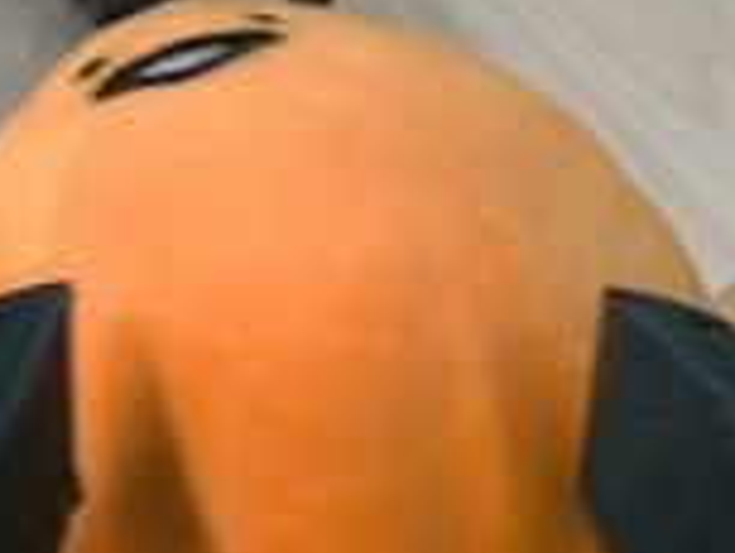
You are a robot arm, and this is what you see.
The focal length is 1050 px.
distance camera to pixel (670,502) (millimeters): 88
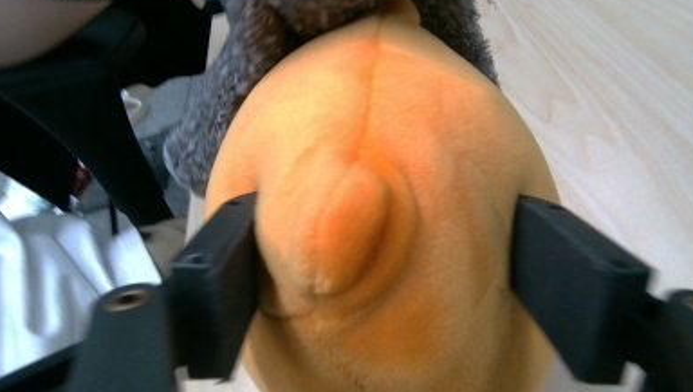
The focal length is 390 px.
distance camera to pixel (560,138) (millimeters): 227
